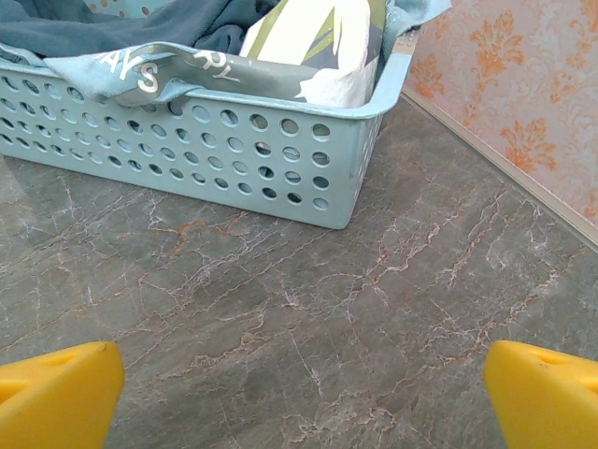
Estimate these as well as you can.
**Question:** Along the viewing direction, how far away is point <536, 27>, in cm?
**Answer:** 27.7 cm

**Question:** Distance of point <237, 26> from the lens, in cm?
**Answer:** 19.8 cm

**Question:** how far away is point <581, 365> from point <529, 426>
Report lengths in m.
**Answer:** 0.017 m

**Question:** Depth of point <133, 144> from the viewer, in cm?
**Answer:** 20.7 cm

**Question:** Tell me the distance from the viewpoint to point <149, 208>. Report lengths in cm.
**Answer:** 23.3 cm

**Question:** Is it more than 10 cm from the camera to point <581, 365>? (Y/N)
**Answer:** N

